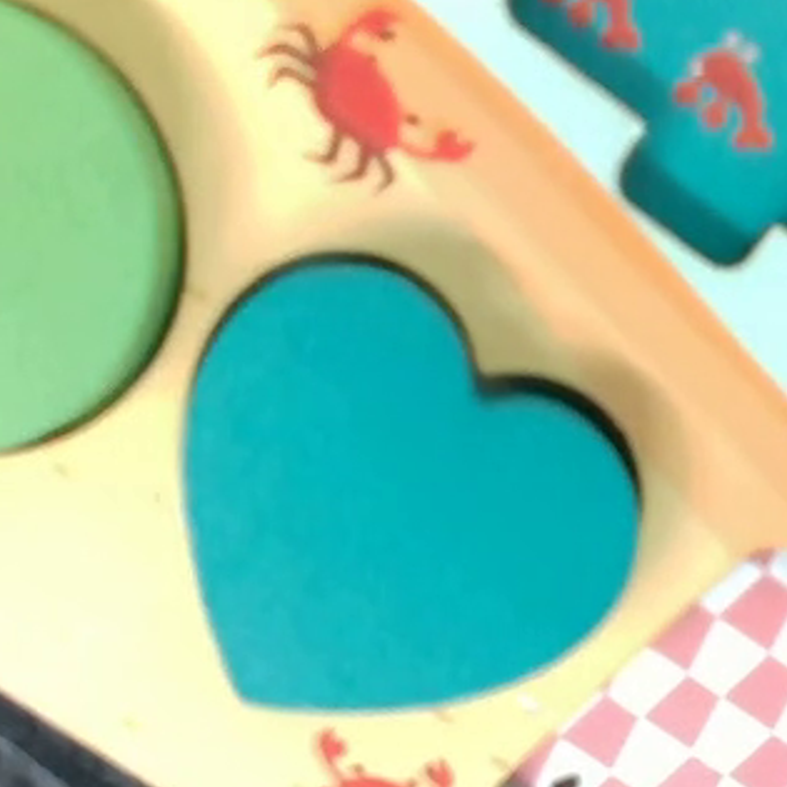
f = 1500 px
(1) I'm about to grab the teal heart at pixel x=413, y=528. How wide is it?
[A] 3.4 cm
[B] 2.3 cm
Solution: A
